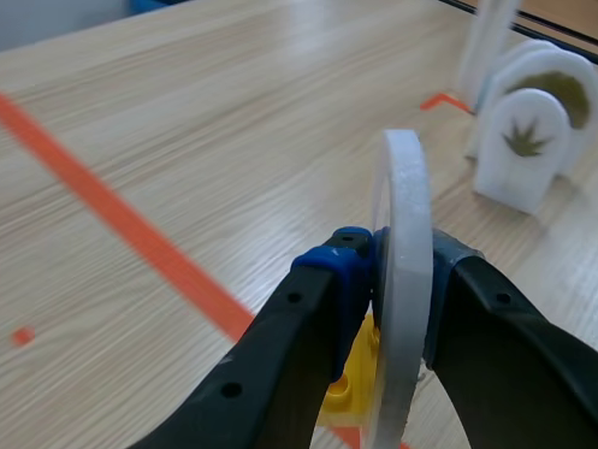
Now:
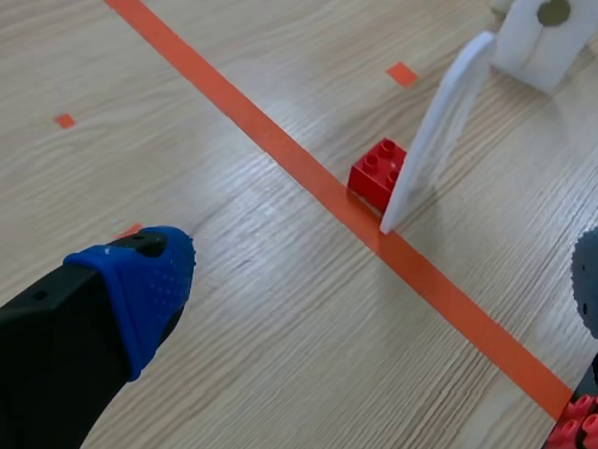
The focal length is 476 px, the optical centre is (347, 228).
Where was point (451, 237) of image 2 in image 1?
[451, 426]
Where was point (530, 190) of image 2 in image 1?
hidden
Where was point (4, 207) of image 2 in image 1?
out of view
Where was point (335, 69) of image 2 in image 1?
[311, 239]
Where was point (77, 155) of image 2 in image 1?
[31, 377]
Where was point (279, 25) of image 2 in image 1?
[253, 199]
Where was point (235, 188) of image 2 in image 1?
hidden
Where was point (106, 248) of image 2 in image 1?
on the gripper
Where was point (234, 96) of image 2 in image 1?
[204, 285]
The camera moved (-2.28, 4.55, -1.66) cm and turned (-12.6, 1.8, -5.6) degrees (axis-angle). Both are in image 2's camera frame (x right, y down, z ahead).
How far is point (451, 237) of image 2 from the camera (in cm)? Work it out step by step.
Match in image 1: (451, 426)
Lens distortion: small
Corrected for the turn = (451, 426) rotated by (12.6, -1.8, 5.6) degrees = (416, 319)
Parallax in y = 319 − 237 = 82 px
Pixels from centre = 319 − 228 = 91 px
Depth = (focal length × move down − pixels from centre × move ahead) ÷ parallax = (476 × 4.55 − 91 × (-1.66)) ÷ 82 = (2165.8 − (-151.06)) ÷ 82 = 2316.86 ÷ 82 = 28.3 cm
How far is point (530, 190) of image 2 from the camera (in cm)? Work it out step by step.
Match in image 1: hidden, so can't triangulate
Estimated depth ≈ 30.9 cm
